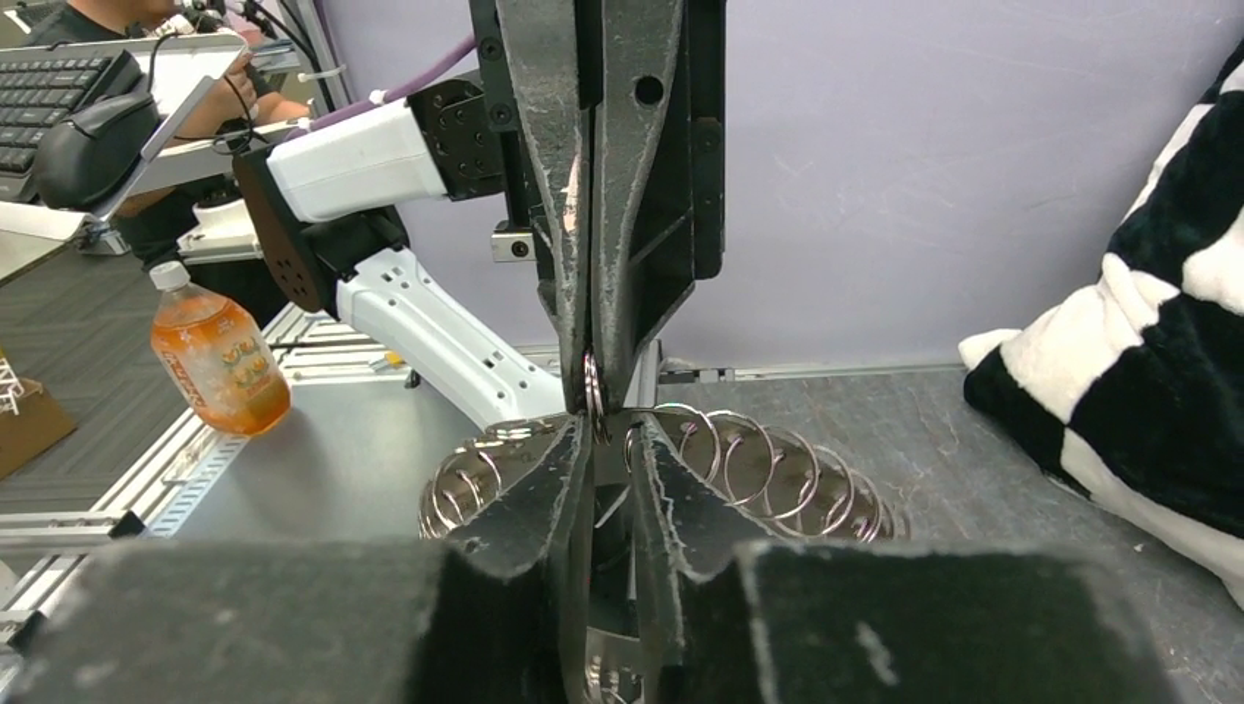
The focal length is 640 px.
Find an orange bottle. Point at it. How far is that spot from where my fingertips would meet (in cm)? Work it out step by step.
Where the fingertips would meet: pixel (612, 425), depth ≈ 15.0 cm
Orange bottle: pixel (209, 345), depth ≈ 64.8 cm
Ahead = object depth − fingertip depth = 64.8 − 15.0 = 49.8 cm
Right of the fingertips ≈ -42.0 cm
Down from the fingertips ≈ -2.6 cm
Straight-line distance = √(ahead² + right² + down²) = √(49.8² + (-42.0)² + (-2.6)²) = 65.2 cm
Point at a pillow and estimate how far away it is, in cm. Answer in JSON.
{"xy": [1108, 385], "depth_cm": 45.9}
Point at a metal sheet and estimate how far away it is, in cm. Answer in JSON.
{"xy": [322, 483], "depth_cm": 64.6}
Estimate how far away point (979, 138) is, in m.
0.61
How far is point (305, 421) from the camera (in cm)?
73.2
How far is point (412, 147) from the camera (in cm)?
33.3
